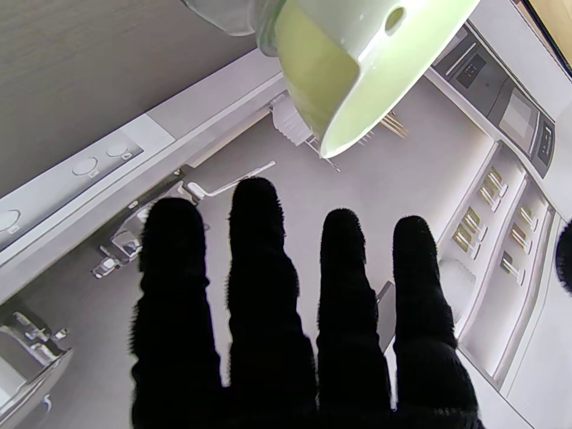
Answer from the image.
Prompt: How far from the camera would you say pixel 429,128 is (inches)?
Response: About 24.6 inches

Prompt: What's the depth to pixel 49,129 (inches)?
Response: About 14.5 inches

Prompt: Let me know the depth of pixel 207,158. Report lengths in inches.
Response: About 19.4 inches

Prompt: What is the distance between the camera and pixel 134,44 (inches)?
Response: About 13.5 inches

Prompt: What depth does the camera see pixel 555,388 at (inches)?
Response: About 22.1 inches

